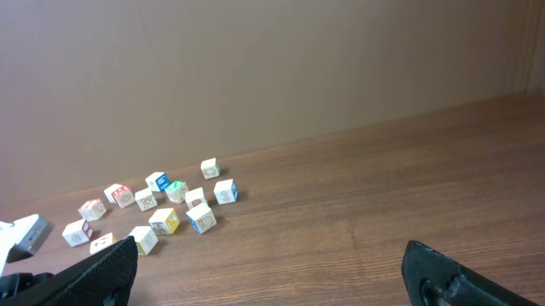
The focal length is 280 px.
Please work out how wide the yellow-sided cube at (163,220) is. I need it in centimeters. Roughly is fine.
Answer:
4
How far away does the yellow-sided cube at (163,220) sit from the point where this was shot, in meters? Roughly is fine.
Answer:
0.42
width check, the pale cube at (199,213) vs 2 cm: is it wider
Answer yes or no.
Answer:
Yes
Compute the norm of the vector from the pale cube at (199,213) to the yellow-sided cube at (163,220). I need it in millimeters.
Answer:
59
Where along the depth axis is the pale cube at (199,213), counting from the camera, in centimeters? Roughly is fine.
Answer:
41
